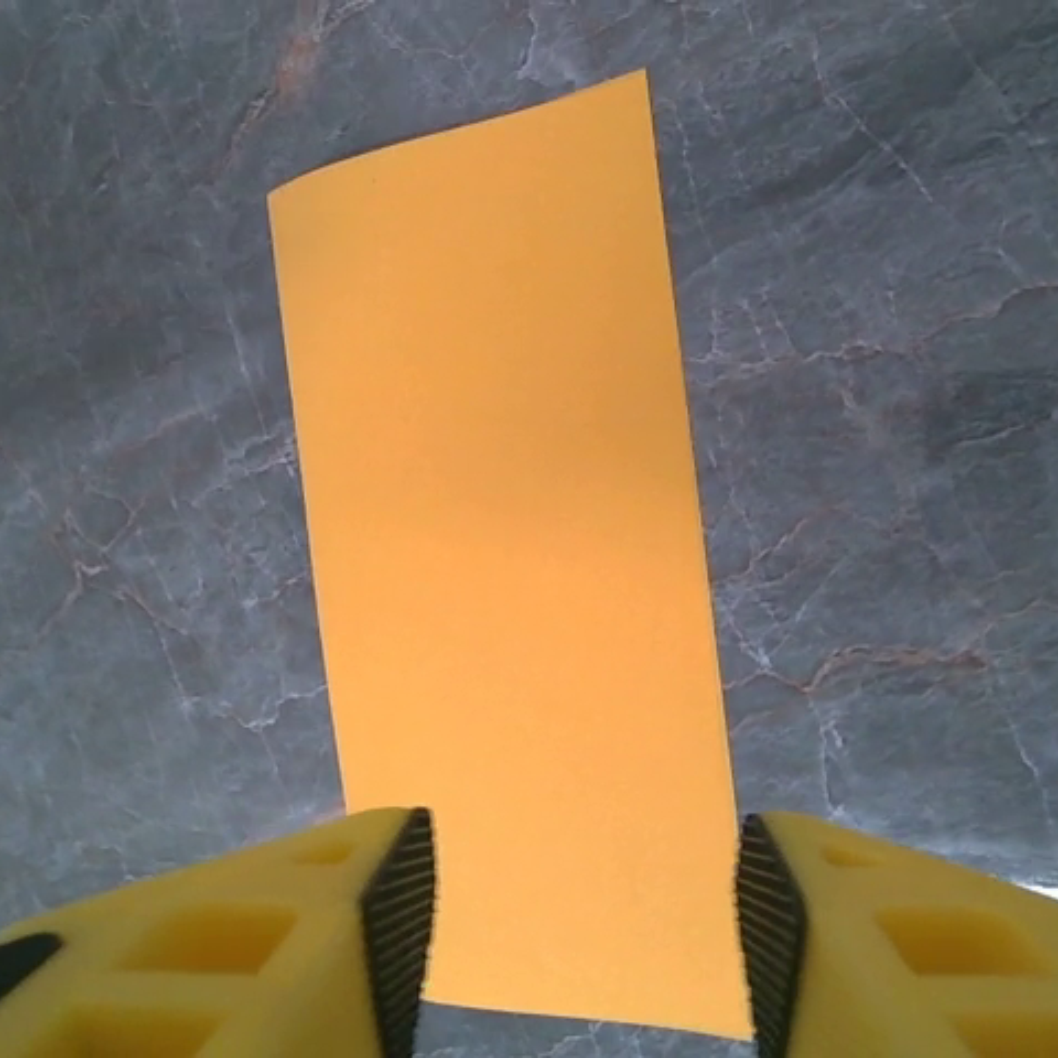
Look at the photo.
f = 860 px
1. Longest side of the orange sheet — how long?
around 19.2 centimeters
